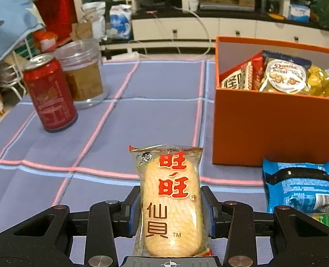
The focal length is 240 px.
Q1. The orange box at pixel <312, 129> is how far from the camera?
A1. About 0.215 meters.

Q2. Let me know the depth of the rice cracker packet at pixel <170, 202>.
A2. About 0.129 meters.

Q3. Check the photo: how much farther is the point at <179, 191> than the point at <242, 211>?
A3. About 0.044 meters.

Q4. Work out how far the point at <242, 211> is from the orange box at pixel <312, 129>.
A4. About 0.178 meters.

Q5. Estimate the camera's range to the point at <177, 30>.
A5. About 1.444 meters.

